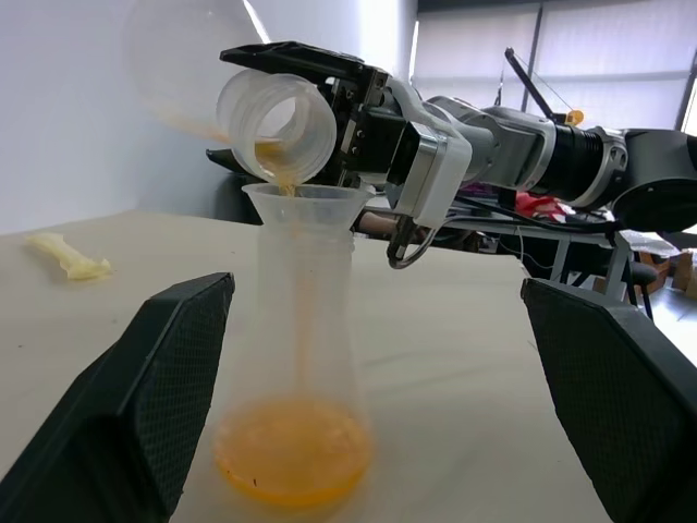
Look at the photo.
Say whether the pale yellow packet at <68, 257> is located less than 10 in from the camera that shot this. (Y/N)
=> N.
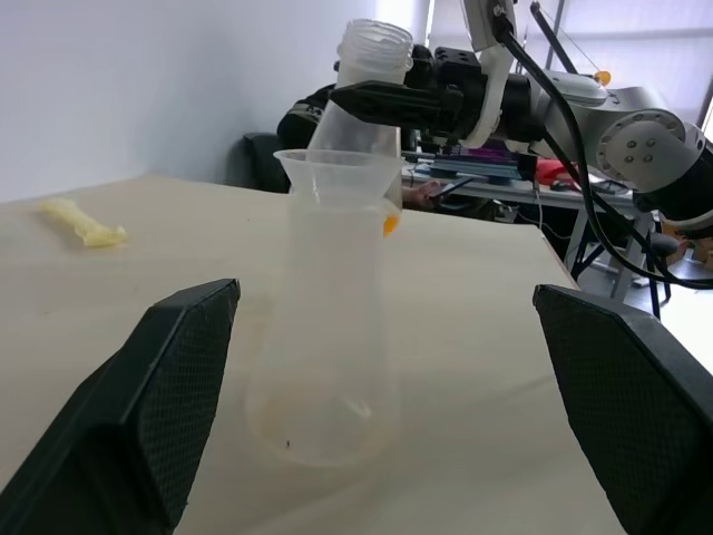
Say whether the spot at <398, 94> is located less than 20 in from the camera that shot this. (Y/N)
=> Y.
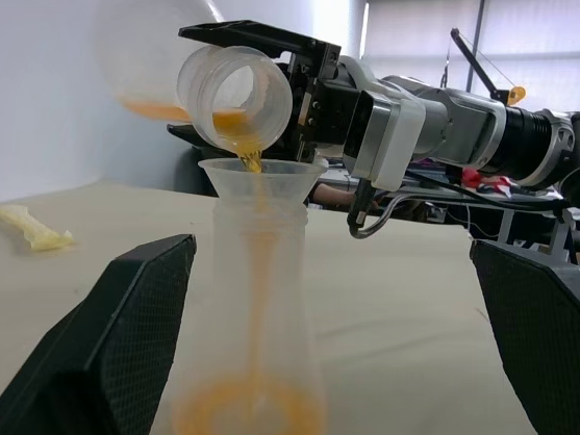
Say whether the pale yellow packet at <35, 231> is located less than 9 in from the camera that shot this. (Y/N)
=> N.
